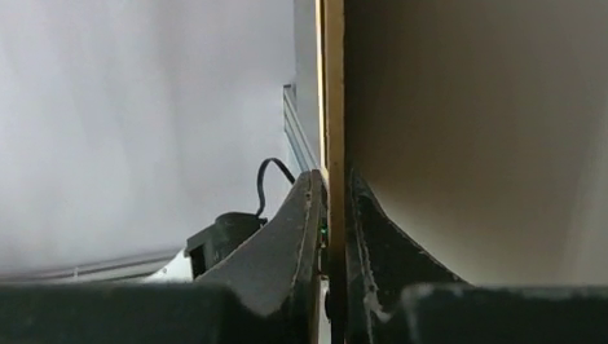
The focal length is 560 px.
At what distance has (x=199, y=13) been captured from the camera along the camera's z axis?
74.5 centimetres

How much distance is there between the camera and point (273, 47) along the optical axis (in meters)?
0.796

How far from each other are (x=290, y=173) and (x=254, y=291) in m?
0.811

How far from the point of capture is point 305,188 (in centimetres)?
12.6

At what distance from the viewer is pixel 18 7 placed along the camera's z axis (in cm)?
69.6

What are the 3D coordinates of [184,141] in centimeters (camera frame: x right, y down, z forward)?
(-17.8, -4.7, 85.3)

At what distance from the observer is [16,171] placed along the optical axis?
0.820m

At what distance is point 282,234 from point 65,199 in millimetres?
842

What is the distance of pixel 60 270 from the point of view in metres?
0.930

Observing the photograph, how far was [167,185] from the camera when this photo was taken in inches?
34.99

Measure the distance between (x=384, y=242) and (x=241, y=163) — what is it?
81.1 cm

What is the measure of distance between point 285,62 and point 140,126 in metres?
0.229

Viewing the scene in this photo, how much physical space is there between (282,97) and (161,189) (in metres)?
0.239

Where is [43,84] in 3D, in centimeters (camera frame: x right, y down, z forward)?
(-34.6, -11.8, 75.8)

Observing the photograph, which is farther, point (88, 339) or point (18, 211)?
point (18, 211)

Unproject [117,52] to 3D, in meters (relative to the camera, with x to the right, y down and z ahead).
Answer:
(-0.250, -0.162, 0.753)

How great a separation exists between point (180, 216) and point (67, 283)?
91.2 centimetres

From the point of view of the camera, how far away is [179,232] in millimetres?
943

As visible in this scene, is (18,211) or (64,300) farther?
(18,211)

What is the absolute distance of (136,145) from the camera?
32.99 inches
